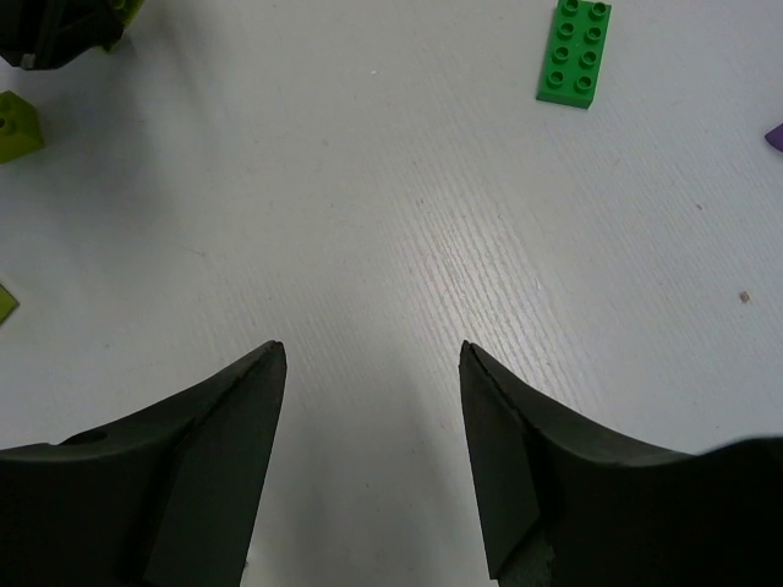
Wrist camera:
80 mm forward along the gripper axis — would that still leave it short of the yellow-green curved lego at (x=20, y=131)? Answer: yep
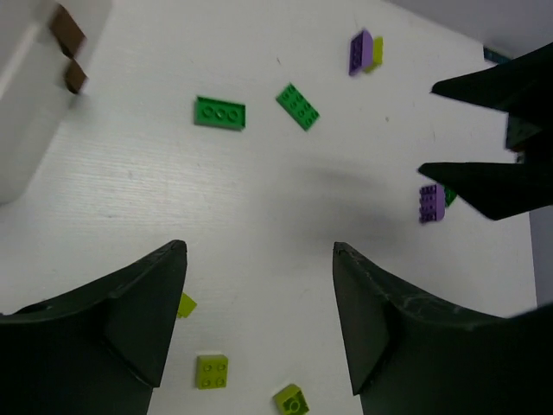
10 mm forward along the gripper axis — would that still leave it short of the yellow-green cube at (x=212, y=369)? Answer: yep
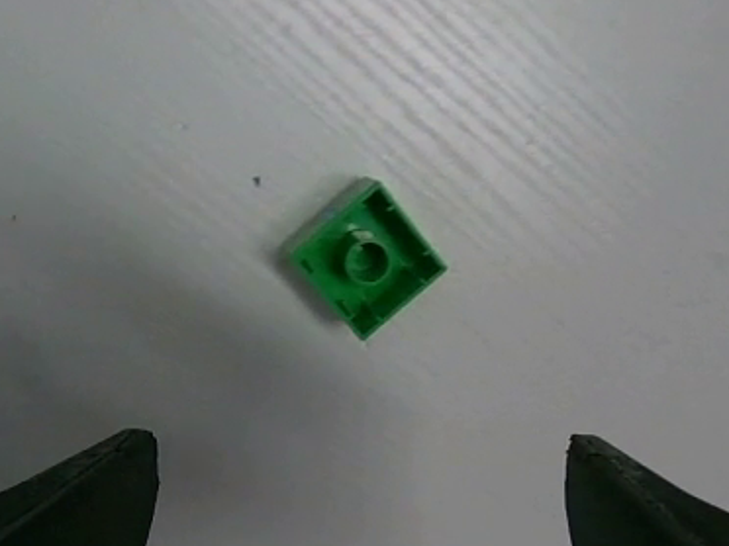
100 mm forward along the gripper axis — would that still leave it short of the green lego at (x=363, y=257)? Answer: nope
